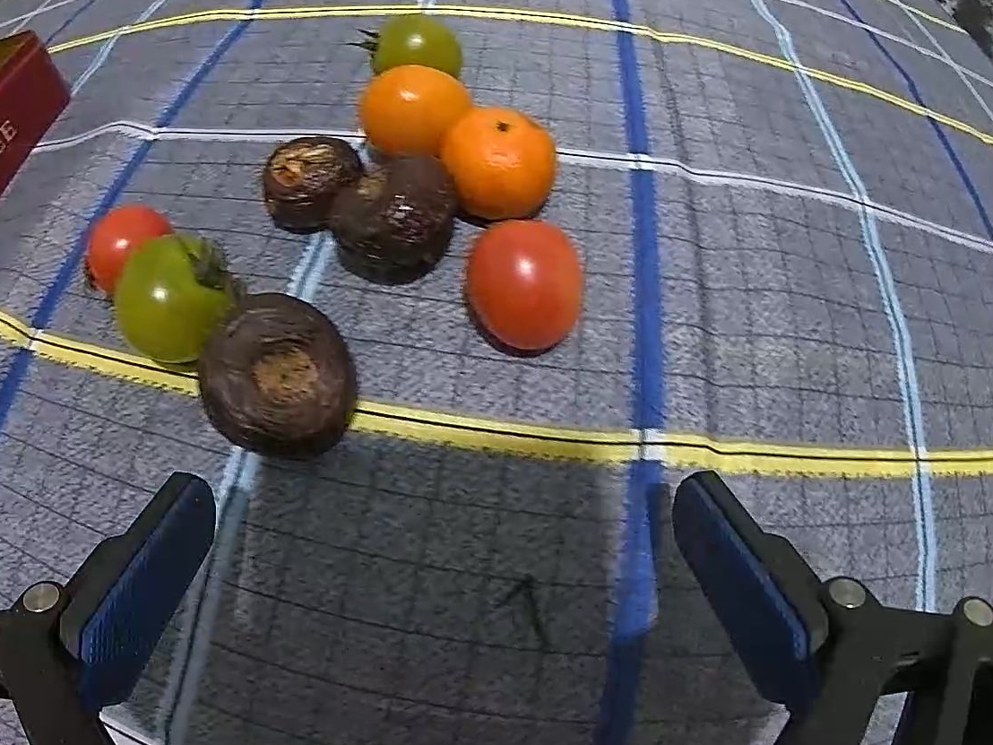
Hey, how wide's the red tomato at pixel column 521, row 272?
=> About 3.0 centimeters.
